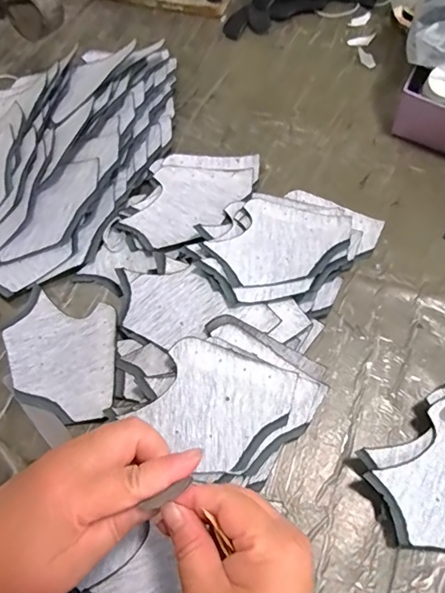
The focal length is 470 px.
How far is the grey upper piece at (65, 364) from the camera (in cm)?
41.6
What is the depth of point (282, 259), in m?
0.43
